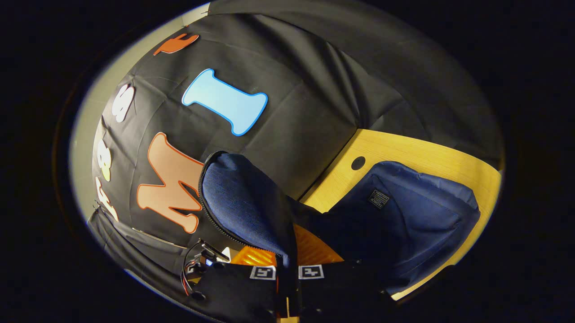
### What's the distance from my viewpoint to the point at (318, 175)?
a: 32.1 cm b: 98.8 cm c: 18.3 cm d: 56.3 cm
d

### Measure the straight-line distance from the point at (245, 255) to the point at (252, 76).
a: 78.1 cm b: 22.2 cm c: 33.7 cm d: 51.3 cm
d

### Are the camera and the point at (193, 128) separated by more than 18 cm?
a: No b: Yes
b

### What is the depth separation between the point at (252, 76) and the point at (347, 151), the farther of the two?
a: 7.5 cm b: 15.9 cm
b

